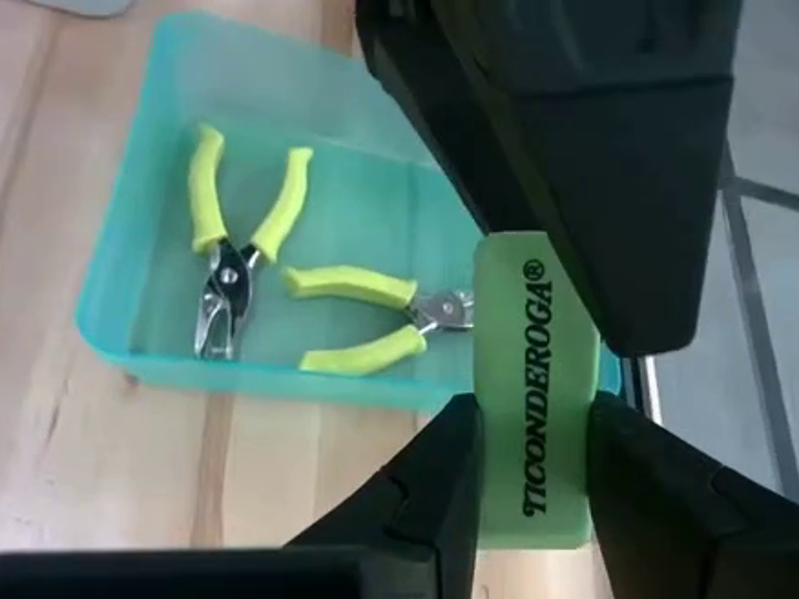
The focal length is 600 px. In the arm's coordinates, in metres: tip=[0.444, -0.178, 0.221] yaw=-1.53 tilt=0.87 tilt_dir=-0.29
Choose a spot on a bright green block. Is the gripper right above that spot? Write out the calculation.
Bright green block: at (533, 366)
Spot straight below the gripper: (542, 426)
Error right in the picture ≈ -0.008 m
Error up in the picture ≈ 0.006 m
Picture right, in the arm's axes = (cos(yaw), sin(yaw)) = (cos(-1.53), sin(-1.53)) = (0.041, -0.999)
Picture up, in the arm's axes = (-sin(yaw), cos(yaw)) = (0.999, 0.041)
Move = error right × picture right + error up × picture up = -0.008 × (0.041, -0.999) + 0.006 × (0.999, 0.041) = (0.006, 0.008) m
Goal = tip + move = (0.444, -0.178) + (0.006, 0.008) = (0.450, -0.170) m
Distance to move = √(0.006² + 0.008²) = 0.010 m
Lined up (within 0.02 m)? 0.010 < 0.02, so yes
